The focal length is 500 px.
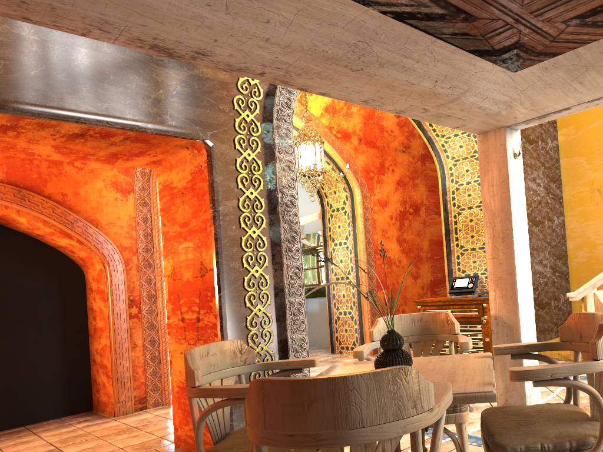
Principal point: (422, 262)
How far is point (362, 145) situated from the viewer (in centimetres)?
977

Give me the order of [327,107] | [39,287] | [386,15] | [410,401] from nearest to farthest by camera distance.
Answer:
[410,401] → [386,15] → [39,287] → [327,107]

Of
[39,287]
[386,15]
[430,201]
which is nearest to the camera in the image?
[386,15]

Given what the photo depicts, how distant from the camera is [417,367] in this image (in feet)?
9.04

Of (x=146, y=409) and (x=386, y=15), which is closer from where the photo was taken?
(x=386, y=15)

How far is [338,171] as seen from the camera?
951cm

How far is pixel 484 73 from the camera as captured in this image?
2.80 m

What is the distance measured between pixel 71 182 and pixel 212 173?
3.24 m

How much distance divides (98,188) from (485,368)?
6041 millimetres

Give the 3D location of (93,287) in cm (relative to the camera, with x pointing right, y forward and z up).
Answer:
(-435, 666, -34)

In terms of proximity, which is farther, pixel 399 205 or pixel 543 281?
pixel 399 205

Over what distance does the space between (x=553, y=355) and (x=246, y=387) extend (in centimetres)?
581

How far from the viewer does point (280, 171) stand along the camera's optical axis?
456 centimetres

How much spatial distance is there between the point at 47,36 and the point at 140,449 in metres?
3.67

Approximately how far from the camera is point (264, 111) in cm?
459

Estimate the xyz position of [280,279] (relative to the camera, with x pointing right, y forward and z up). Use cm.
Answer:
(-130, 458, -16)

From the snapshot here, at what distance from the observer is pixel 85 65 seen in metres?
3.55

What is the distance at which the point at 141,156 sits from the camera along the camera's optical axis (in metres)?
4.45

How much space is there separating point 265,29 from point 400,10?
55cm

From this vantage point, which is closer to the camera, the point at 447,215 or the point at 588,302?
the point at 588,302

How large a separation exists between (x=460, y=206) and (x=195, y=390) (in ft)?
19.4

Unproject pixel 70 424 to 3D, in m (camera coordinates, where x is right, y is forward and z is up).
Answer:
(-4.31, 6.19, -2.00)

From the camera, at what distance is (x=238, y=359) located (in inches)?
118
